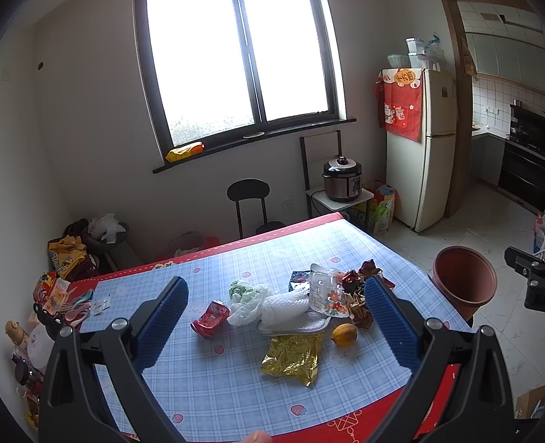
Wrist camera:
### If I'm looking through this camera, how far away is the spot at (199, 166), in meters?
The spot at (199, 166) sits about 1.359 meters away.

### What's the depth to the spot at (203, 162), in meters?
About 1.357 meters.

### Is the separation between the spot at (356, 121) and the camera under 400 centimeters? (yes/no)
Yes

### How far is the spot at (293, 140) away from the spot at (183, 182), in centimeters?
It's about 83.0 centimeters.

